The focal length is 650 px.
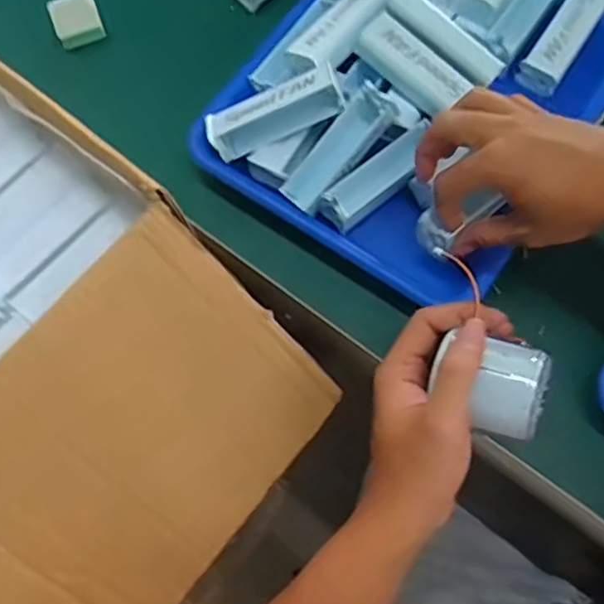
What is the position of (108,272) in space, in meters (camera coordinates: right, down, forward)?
(-0.111, -0.017, 0.375)

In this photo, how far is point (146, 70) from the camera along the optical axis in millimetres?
783

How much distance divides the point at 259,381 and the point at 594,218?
0.220m

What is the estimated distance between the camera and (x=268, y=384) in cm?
40.9

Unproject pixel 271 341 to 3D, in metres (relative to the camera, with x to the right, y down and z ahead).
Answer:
(-0.020, 0.026, 0.415)

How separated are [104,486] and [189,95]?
0.539m

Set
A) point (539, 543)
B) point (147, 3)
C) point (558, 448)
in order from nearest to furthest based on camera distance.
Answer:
1. point (558, 448)
2. point (539, 543)
3. point (147, 3)

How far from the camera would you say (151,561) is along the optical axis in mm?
379

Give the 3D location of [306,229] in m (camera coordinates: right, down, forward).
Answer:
(0.003, -0.052, 0.466)

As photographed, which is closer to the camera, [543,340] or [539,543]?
[543,340]

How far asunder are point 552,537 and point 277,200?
363 millimetres

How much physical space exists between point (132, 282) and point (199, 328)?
0.047 meters

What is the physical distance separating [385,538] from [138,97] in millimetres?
635

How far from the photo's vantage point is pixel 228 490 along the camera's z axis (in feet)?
1.289

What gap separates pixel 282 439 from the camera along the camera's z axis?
41.1cm

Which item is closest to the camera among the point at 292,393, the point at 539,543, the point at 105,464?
the point at 105,464

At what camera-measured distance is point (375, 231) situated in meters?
0.513

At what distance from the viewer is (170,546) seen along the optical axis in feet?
1.255

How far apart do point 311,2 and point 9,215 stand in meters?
0.290

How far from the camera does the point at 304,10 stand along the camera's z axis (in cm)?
53.1

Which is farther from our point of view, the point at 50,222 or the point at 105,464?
the point at 50,222

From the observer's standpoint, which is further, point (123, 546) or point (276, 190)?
point (276, 190)

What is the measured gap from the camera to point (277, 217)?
0.472 meters
